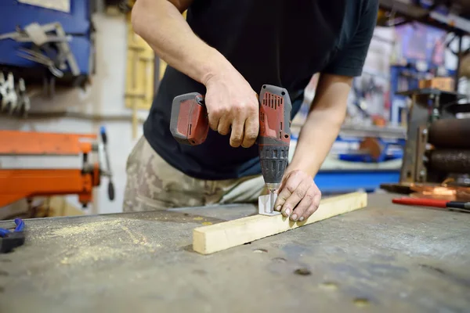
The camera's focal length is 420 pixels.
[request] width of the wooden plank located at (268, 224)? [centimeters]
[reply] 3.7cm
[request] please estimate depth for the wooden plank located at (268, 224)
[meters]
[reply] 0.834m
